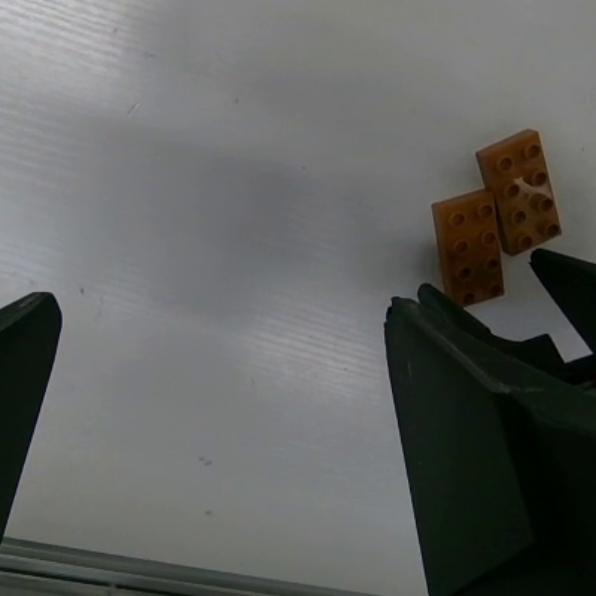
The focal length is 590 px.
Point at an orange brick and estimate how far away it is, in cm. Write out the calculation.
Location: (467, 230)
Edge pixels: (438, 252), (498, 243)
Apparent size = √((498 - 438)² + (252 - 243)²) = 61 px
Actual size ≈ 3.3 cm
Depth = focal length × actual size / apparent size = 590 × 3.3 / 61 = 31.9 cm
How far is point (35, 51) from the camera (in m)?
0.27
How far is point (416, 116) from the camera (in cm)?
30.0
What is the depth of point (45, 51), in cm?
26.8
